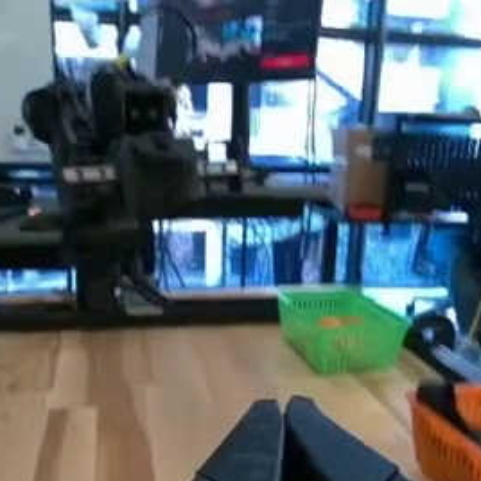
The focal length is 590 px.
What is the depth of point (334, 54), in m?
3.398
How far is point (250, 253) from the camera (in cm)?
345.8
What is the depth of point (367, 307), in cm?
73.0
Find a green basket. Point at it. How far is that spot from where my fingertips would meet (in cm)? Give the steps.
Where the fingertips would meet: pixel (288, 422), depth ≈ 10.9 cm
Green basket: pixel (358, 347), depth ≈ 62.6 cm
Ahead = object depth - fingertip depth = 62.6 - 10.9 = 51.7 cm
Right of the fingertips ≈ 12.5 cm
Down from the fingertips ≈ 0.7 cm
Total distance = √(ahead² + right² + down²) = √(51.7² + 12.5² + 0.7²) = 53.2 cm
